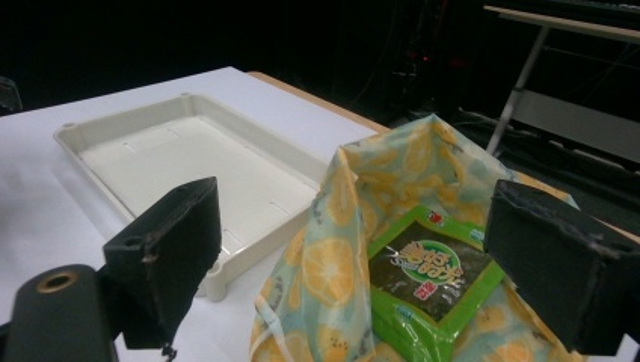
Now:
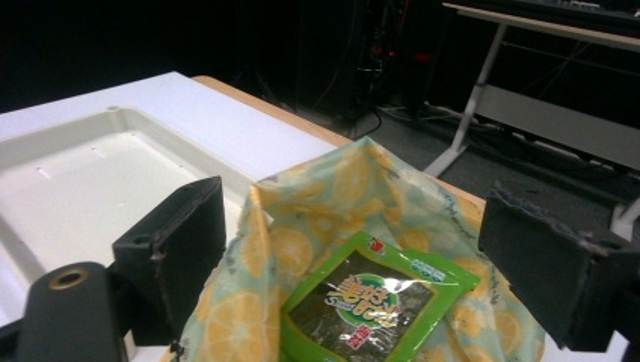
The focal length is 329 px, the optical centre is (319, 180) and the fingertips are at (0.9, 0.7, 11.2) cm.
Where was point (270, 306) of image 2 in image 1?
[362, 245]
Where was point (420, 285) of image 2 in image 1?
[479, 251]
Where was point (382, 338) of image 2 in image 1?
[447, 292]
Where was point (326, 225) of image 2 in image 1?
[387, 199]
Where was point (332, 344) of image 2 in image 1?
[402, 295]
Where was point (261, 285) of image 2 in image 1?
[351, 229]
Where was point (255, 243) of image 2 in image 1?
[340, 198]
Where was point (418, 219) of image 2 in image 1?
[477, 193]
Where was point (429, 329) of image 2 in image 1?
[491, 287]
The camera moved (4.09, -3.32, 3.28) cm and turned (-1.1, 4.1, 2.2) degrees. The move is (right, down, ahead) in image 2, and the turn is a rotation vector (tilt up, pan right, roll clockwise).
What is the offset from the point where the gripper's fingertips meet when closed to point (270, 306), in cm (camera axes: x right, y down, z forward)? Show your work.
In image 1: (362, 245)
Lens distortion: small
Without the rotation = (362, 245) rotated by (1.1, -4.1, -2.2) degrees = (340, 237)
Disparity in x = 340 - 270 = 70 px
Pixels from centre = 340 - 319 = 21 px
Depth = (focal length · move right - pixels from centre · move ahead) / disparity = (329 · 4.09 - 21 · 3.28) / 70 = (1345.61 - 68.88) / 70 = 1276.73 / 70 = 18.2 cm
Right of the camera = (x - centre x) · depth / focal length = (270 - 319) · 18.2 / 329 = -2.7 cm
Down from the camera = (y - centre y) · depth / focal length = (306 - 180) · 18.2 / 329 = 7.0 cm
From the fingertips = (right, down, depth) - fingertips = (-2.7, 7.0, 18.2) - (0.9, 0.7, 11.2) = (-3.6, 6.3, 7.0) cm
Is that point where the fingertips would close? no
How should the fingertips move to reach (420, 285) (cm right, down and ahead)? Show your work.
In image 1: (479, 251)
Lens distortion: small
Without the rotation = (479, 251) rotated by (1.1, -4.1, -2.2) degrees = (453, 237)
Disparity in y = 237 - 285 = -48 px
Pixels from centre = 237 - 180 = 57 px
Depth = (focal length · move down - pixels from centre · move ahead) / disparity = (329 · (-3.32) - 57 · 3.28) / (-48) = (-1092.28 - 186.96) / (-48) = -1279.24 / (-48) = 26.7 cm
Right of the camera = (x - centre x) · depth / focal length = (420 - 319) · 26.7 / 329 = 8.2 cm
Down from the camera = (y - centre y) · depth / focal length = (285 - 180) · 26.7 / 329 = 8.5 cm
From the fingertips = (right, down, depth) - fingertips = (8.2, 8.5, 26.7) - (0.9, 0.7, 11.2) = (7.3, 7.8, 15.5) cm
Is that point where the fingertips would close? no
